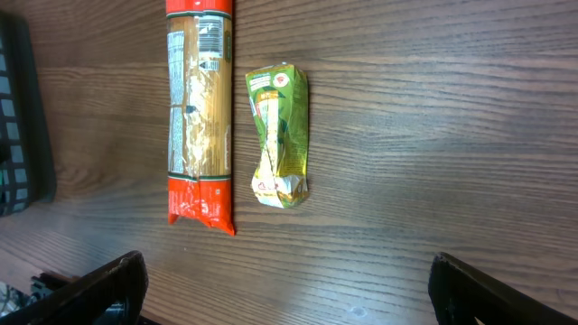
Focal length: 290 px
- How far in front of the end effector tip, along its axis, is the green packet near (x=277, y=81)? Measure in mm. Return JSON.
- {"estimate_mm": 210}
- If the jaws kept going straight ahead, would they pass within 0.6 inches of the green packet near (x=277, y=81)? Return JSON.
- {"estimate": false}
